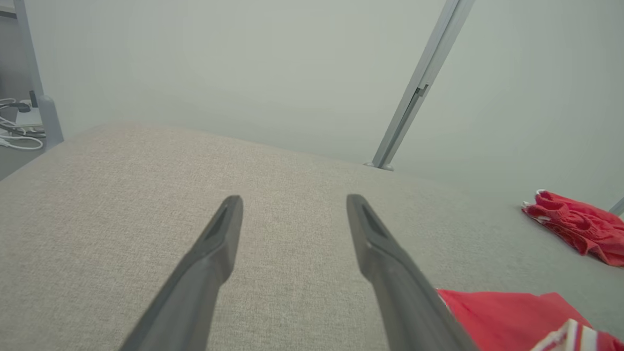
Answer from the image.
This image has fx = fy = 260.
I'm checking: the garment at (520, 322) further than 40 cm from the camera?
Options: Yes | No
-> No
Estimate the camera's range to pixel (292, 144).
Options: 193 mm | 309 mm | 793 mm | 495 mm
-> 793 mm
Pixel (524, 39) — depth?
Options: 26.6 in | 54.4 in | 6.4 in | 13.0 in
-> 26.6 in
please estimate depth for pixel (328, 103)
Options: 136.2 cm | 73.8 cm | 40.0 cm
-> 73.8 cm
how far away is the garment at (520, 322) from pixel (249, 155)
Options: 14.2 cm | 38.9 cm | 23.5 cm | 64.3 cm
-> 38.9 cm
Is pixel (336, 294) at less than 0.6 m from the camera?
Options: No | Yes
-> Yes
